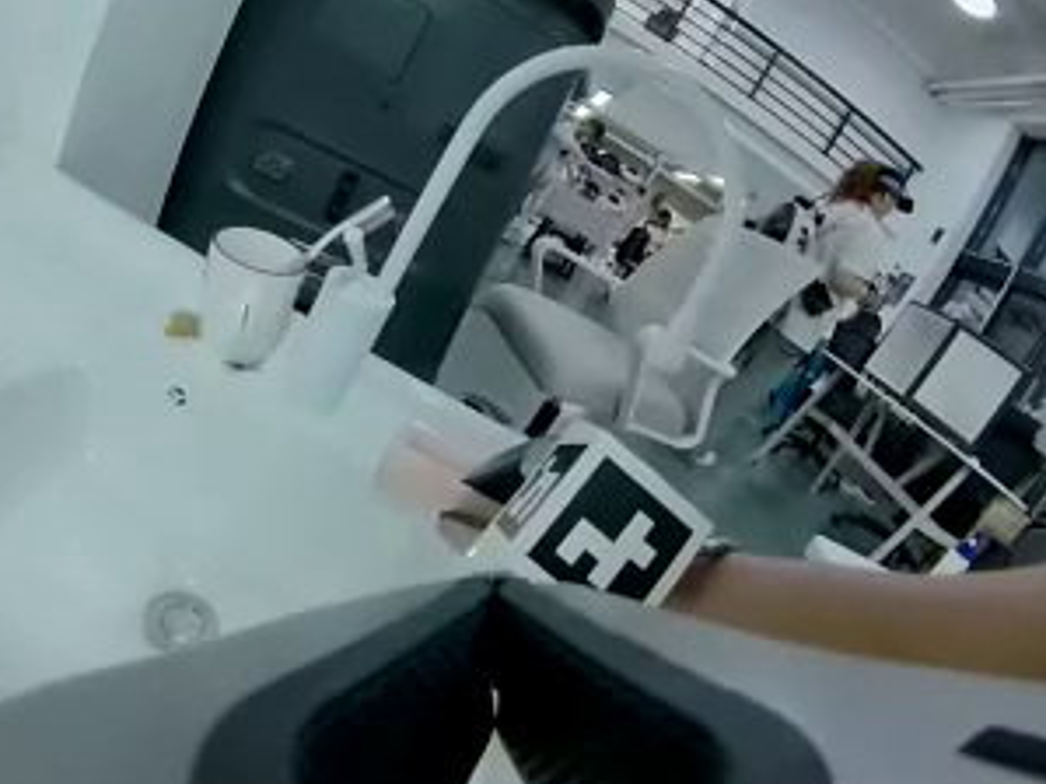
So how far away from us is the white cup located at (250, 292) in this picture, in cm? 37.0 cm
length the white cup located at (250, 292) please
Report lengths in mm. 110 mm
